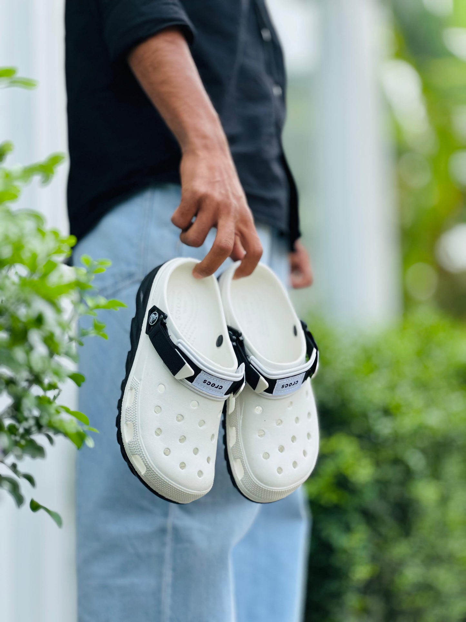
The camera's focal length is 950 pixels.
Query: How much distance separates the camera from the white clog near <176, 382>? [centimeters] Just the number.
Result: 107.2
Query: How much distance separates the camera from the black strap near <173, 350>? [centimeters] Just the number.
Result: 105.5
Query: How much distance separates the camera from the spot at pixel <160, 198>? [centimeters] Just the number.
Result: 121.3
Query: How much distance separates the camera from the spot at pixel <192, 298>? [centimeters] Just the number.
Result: 117.1
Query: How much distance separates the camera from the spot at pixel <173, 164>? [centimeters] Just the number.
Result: 121.3
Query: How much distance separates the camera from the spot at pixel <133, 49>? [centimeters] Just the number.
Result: 115.2
